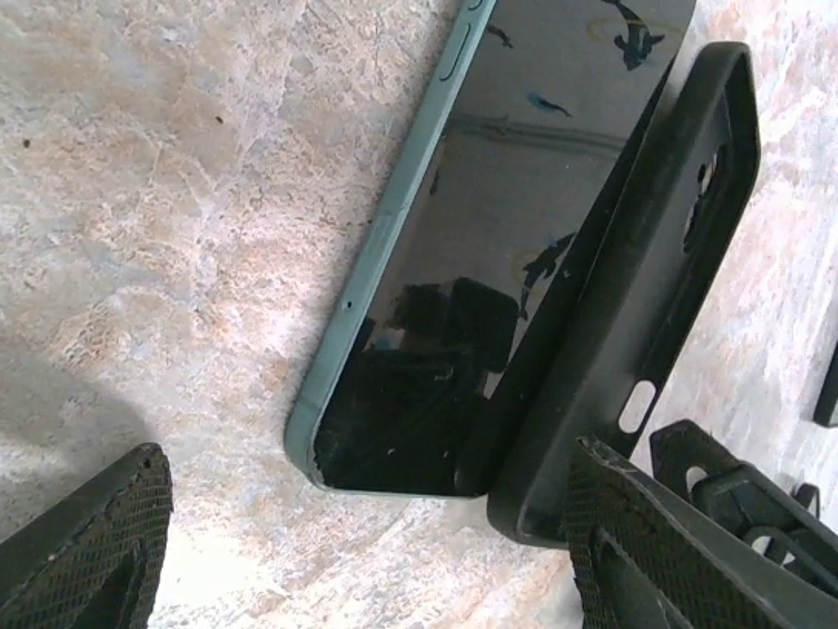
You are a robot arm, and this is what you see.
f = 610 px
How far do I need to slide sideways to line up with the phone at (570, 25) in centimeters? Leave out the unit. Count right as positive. +4.2
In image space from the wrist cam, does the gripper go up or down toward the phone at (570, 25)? up
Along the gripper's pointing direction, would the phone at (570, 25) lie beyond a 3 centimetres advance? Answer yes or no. Yes.
